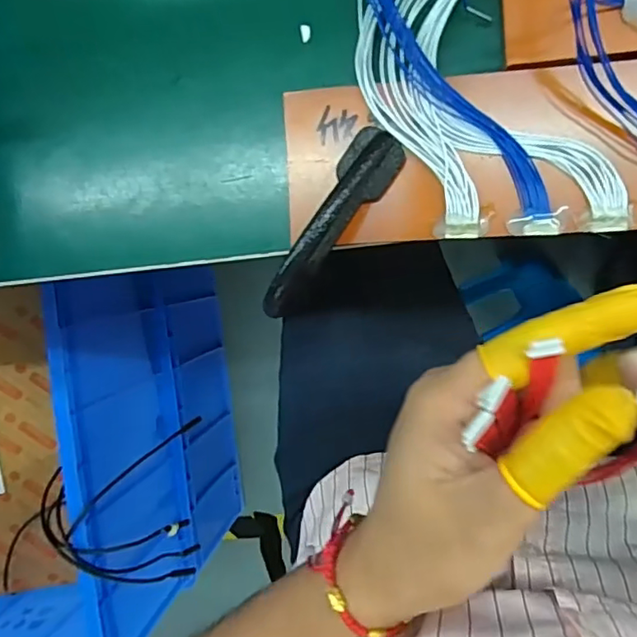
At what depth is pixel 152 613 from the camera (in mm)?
760

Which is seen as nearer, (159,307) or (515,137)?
(515,137)

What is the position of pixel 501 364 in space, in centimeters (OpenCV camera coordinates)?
(6.6, 1.6, 20.1)

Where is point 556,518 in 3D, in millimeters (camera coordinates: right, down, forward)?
(146, 121, 347)

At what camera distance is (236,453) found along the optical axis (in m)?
1.073

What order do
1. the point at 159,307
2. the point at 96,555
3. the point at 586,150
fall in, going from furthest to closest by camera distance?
the point at 159,307 → the point at 96,555 → the point at 586,150

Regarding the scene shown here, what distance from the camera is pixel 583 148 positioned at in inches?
9.35

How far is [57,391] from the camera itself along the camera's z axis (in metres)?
0.649

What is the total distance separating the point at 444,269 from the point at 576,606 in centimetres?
35.2

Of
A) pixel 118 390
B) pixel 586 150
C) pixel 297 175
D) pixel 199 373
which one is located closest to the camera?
pixel 586 150

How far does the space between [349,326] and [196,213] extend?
0.204 meters

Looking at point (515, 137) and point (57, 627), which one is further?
point (57, 627)

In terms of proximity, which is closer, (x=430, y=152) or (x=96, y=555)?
(x=430, y=152)

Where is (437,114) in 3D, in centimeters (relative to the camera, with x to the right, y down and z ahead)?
(5.4, -9.3, 24.9)

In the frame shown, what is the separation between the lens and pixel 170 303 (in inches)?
34.34

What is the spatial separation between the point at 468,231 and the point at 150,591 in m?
0.703

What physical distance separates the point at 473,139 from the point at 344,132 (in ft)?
0.195

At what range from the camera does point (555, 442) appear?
0.181m

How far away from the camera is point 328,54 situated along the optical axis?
269 mm

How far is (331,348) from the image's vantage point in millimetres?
469

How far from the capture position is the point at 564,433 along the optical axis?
0.181 m

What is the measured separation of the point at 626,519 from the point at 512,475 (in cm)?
21.5

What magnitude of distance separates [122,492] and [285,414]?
0.339 metres
